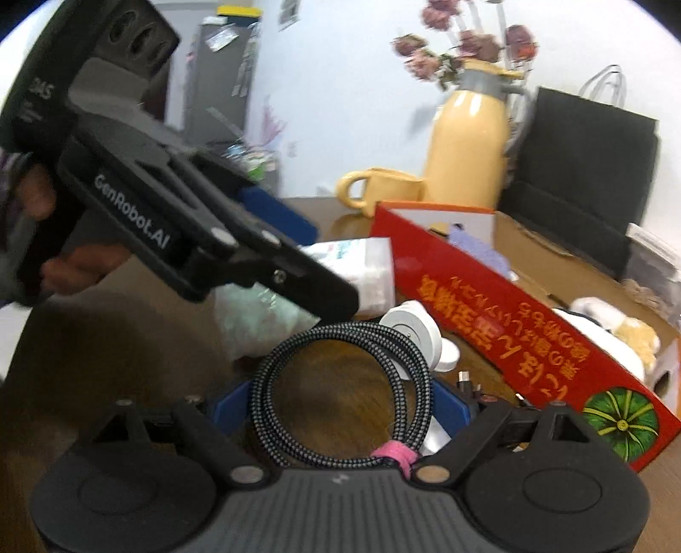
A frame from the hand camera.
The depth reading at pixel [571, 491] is 4 centimeters.
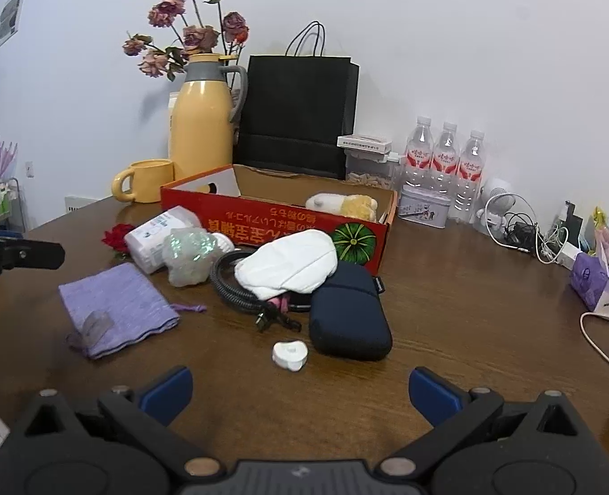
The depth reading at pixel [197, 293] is 33 centimeters.
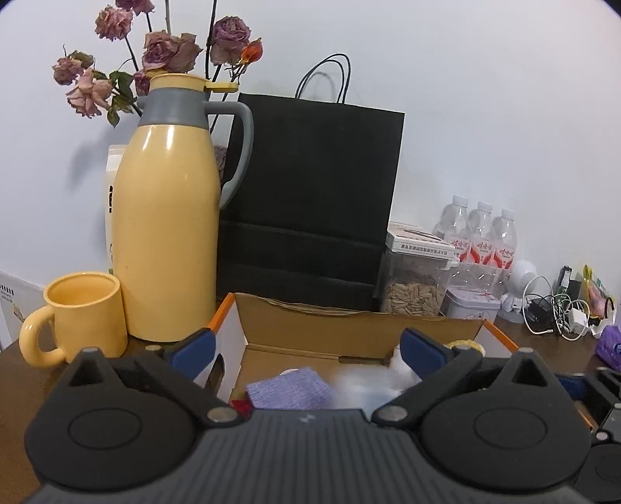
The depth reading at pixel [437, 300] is 42 centimeters.
